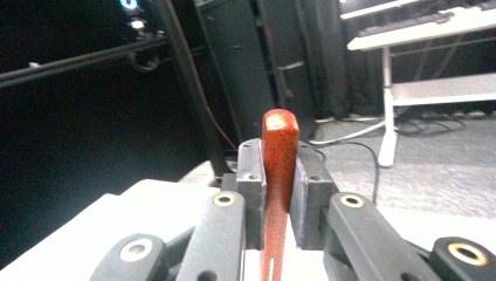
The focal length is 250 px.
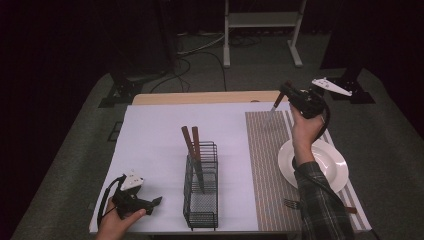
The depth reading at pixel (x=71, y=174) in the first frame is 1072 mm.
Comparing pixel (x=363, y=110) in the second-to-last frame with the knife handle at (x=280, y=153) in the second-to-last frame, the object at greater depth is pixel (x=363, y=110) in the second-to-last frame.
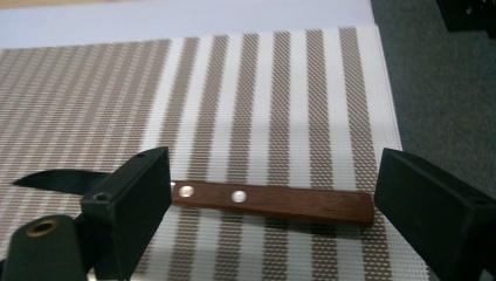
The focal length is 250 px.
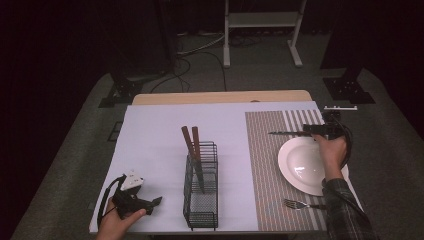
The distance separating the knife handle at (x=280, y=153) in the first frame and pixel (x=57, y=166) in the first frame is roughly 1230 mm.
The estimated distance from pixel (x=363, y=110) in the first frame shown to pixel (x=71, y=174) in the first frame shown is 1994 mm.
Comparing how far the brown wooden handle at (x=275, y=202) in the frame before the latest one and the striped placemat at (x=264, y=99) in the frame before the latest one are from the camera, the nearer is the brown wooden handle.
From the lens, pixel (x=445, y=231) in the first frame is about 311 mm away.
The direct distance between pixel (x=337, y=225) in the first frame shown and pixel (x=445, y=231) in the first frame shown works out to 341 mm.
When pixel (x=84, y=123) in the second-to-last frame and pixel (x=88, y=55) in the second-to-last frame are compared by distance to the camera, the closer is pixel (x=84, y=123) in the second-to-last frame.
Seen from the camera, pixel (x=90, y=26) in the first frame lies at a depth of 1087 mm.
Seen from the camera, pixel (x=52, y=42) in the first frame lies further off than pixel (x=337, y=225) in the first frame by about 907 mm.
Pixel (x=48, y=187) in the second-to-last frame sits 151 mm from the camera.
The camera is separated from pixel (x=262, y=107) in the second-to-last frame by 158 mm.
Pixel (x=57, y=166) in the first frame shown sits 1029 mm from the camera.
